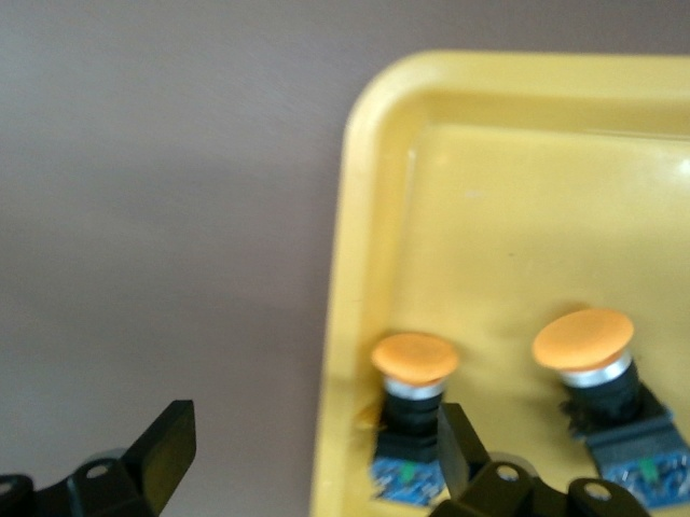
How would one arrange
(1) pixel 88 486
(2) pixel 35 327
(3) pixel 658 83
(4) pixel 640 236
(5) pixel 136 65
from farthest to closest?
(2) pixel 35 327
(5) pixel 136 65
(4) pixel 640 236
(3) pixel 658 83
(1) pixel 88 486

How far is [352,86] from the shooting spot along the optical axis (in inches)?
7.71

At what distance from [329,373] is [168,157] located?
0.484 feet

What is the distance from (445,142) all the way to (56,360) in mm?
297

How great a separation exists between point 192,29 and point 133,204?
103 mm

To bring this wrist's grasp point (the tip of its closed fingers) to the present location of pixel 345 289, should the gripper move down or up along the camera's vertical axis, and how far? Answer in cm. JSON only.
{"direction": "up", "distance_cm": 4.7}

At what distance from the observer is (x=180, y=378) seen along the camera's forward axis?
26.3 centimetres

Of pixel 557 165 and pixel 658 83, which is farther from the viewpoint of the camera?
pixel 557 165

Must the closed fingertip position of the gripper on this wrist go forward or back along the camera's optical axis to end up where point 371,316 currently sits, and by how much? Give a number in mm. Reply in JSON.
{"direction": "forward", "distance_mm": 37}

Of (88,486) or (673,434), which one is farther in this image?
(673,434)

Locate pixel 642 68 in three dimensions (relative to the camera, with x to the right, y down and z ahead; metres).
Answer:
(0.105, -0.069, 0.148)

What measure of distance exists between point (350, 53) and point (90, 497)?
0.623 ft

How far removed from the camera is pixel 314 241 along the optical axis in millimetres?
218

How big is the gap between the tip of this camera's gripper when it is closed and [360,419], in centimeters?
5.3

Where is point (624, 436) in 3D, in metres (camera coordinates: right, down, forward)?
(0.112, 0.071, 0.167)

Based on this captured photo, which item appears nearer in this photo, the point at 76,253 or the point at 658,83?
the point at 658,83

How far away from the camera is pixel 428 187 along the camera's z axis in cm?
19.5

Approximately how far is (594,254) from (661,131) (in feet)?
0.178

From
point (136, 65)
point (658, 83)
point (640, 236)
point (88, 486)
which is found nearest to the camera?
point (88, 486)

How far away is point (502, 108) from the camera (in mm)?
168

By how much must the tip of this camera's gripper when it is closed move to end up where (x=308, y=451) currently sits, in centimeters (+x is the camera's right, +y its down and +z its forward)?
(-1.2, 5.4, 8.3)

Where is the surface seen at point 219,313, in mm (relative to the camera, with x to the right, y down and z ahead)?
(-75, 32, 244)

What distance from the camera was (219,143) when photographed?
0.726 ft

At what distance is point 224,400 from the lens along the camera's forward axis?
0.840 ft

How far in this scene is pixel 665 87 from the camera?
147mm

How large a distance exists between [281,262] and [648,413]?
0.178 m

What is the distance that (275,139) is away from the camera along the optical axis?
21.2cm
